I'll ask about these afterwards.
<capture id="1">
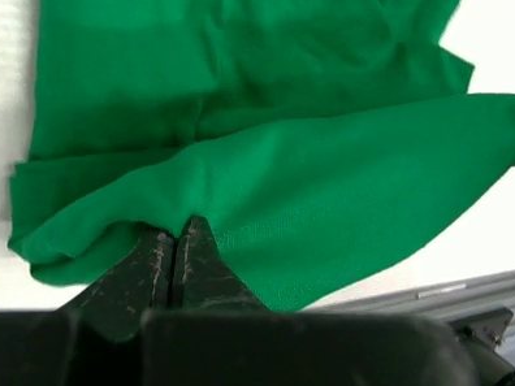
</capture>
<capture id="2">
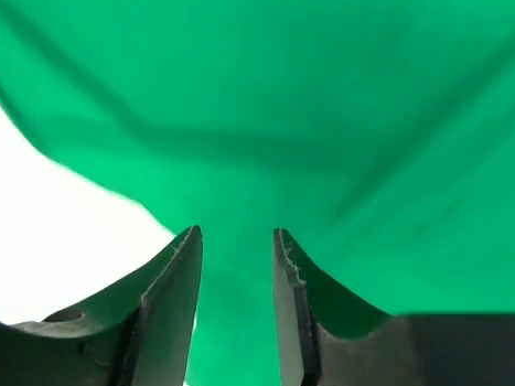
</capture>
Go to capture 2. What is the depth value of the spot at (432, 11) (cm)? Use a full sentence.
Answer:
The distance from the camera to the spot at (432, 11) comes out to 19.7 cm.
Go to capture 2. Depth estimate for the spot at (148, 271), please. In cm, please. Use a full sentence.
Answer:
The distance from the camera to the spot at (148, 271) comes out to 10.0 cm.
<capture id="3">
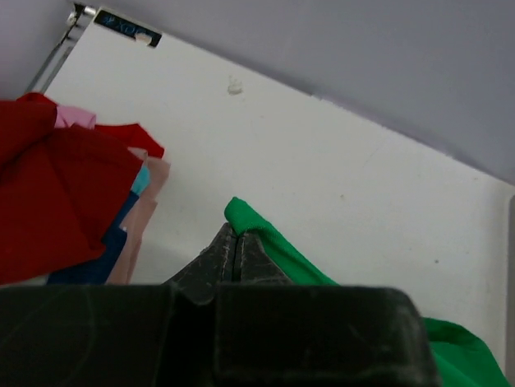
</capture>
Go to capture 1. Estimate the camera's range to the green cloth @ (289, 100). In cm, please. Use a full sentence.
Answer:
From the lens, the green cloth @ (289, 100) is about 26.0 cm away.
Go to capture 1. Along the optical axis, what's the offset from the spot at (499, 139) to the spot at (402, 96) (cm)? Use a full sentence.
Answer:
Behind the spot at (499, 139), at a greater camera distance, sits the spot at (402, 96), by 4.8 cm.
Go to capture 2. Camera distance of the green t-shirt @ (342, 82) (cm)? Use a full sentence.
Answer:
The scene depth at the green t-shirt @ (342, 82) is 22.0 cm.
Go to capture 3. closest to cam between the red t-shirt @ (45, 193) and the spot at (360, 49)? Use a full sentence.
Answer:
Of the spot at (360, 49) and the red t-shirt @ (45, 193), the one nearer the lens is the red t-shirt @ (45, 193).
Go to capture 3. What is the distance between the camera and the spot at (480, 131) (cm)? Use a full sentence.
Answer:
The spot at (480, 131) appears at a camera distance of 57.2 cm.
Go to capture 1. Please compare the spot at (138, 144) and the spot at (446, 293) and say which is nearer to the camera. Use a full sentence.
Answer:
When the spot at (138, 144) and the spot at (446, 293) are compared by distance to the camera, the closer is the spot at (138, 144).
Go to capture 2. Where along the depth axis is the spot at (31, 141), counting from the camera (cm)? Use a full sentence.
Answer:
By my estimate, the spot at (31, 141) is 28.7 cm from the camera.
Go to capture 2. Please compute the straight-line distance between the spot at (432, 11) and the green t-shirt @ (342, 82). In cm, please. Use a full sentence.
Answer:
Between the spot at (432, 11) and the green t-shirt @ (342, 82), the distance is 5.1 cm.
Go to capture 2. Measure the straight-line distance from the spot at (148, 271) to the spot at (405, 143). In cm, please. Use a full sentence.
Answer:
Between the spot at (148, 271) and the spot at (405, 143), the distance is 16.4 cm.
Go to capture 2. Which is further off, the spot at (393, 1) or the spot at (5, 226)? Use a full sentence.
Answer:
Between the spot at (393, 1) and the spot at (5, 226), the one lying at greater depth is the spot at (5, 226).
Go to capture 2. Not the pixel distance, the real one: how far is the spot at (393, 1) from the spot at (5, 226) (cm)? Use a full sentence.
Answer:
The spot at (393, 1) and the spot at (5, 226) are 30.5 cm apart.
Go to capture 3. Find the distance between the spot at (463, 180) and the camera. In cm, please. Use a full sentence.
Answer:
The distance from the camera to the spot at (463, 180) is 63.8 cm.
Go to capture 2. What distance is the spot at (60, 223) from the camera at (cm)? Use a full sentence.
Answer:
The camera sees the spot at (60, 223) at a depth of 30.6 cm.
